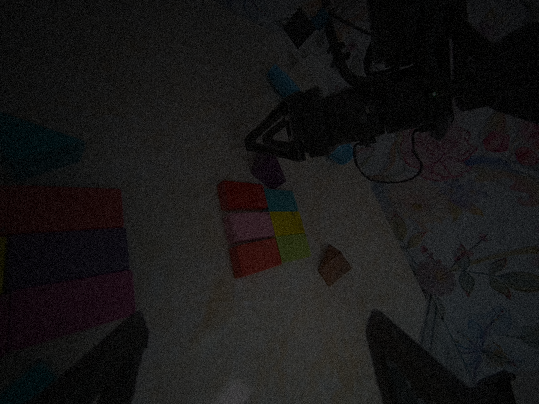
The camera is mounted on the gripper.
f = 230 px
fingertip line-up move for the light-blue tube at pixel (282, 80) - right 0.046 m; up 0.076 m
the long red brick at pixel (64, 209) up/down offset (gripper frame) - up 0.012 m
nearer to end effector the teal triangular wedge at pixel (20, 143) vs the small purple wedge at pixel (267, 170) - the teal triangular wedge
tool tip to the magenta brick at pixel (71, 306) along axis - 0.032 m
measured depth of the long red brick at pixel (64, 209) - 0.152 m
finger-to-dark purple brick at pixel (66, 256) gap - 0.132 m
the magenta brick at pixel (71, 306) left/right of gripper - left
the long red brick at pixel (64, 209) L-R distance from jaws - left 0.129 m
